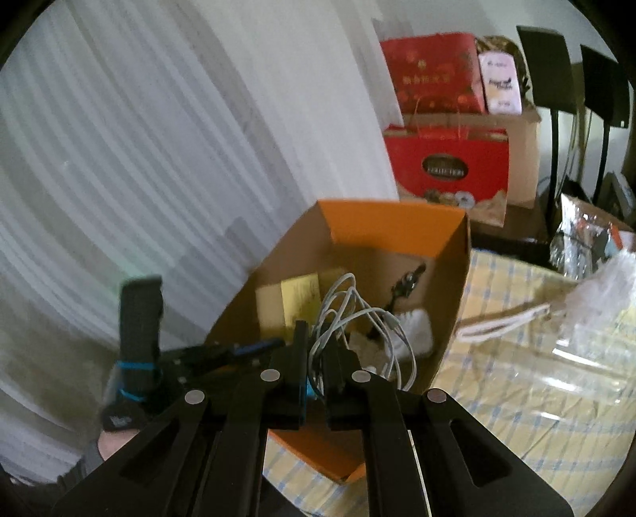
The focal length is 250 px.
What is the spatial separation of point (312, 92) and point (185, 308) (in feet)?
1.546

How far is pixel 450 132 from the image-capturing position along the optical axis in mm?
429

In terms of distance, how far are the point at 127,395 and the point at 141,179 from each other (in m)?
0.339

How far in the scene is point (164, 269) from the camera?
408 mm

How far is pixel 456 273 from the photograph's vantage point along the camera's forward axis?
28.9cm

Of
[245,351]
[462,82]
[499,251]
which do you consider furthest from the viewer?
[499,251]

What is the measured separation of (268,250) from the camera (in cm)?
51.5

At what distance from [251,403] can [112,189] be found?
0.415 metres

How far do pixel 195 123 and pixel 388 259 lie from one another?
361 mm

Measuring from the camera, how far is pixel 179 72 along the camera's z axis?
0.753ft

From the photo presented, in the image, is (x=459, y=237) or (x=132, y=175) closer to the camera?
(x=459, y=237)

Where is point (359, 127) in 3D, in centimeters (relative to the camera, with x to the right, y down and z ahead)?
(9.0, -25.5, 40.3)

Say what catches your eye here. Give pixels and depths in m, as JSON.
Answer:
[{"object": "orange cardboard box", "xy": [453, 278], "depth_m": 0.286}]

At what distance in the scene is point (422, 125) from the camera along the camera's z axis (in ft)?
1.613

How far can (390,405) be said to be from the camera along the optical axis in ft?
0.201

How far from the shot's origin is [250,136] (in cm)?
32.9

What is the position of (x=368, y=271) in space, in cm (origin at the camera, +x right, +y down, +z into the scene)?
(8.6, 1.2, 36.4)

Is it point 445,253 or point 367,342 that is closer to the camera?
point 367,342
